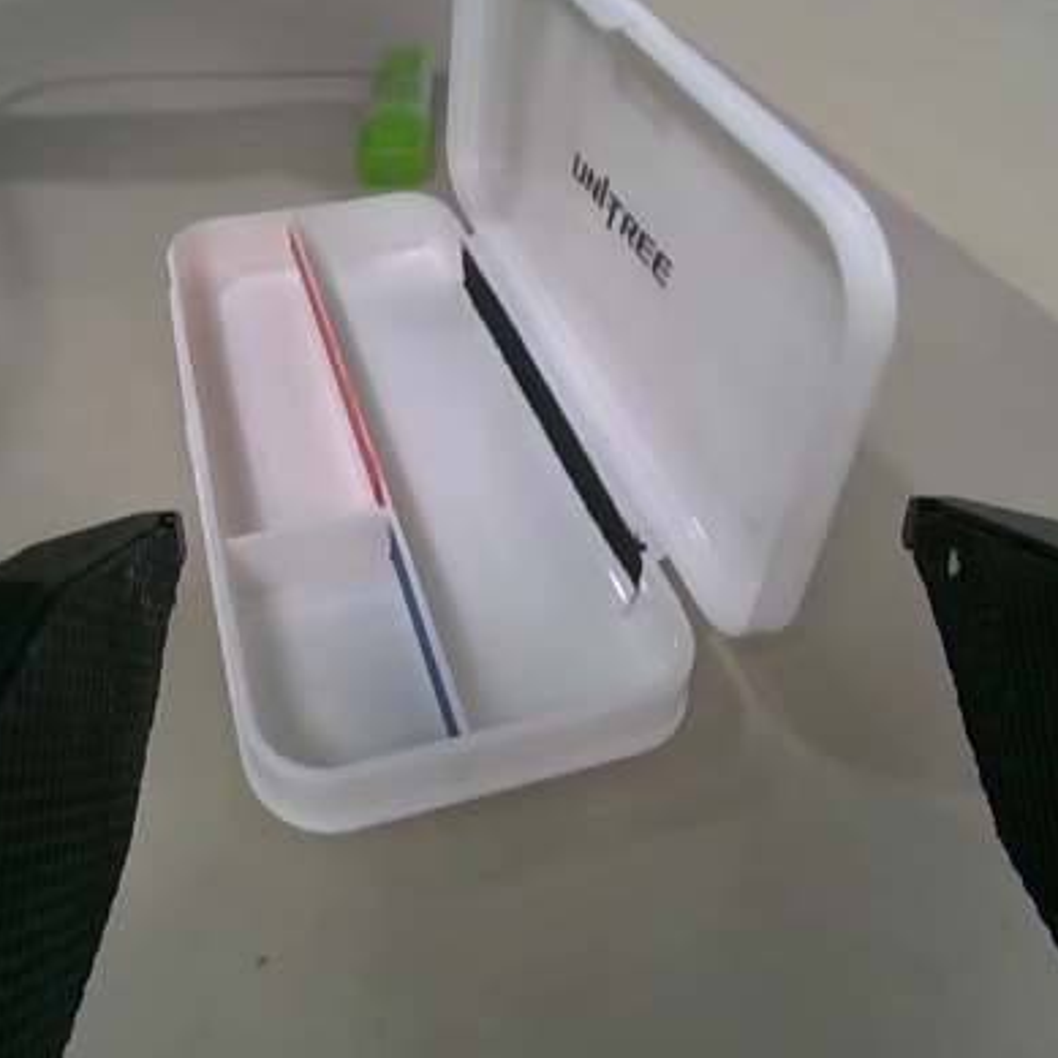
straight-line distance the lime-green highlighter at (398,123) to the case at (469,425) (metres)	0.146
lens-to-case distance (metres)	0.271
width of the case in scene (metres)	0.136
